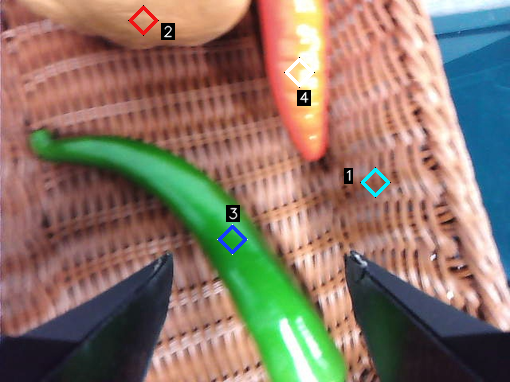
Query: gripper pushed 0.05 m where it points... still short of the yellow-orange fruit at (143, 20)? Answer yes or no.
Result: no
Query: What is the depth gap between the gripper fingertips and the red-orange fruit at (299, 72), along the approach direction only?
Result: 0.05 m
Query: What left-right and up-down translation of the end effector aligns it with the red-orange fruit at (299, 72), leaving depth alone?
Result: 0.02 m right, 0.07 m up
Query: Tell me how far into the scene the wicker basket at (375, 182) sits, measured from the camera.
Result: 0.17 m
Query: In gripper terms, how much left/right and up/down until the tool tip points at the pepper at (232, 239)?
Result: 0.01 m left, 0.00 m up
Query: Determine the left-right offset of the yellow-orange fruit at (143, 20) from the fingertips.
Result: 0.04 m left
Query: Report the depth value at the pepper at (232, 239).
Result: 0.14 m
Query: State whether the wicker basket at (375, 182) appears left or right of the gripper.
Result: right
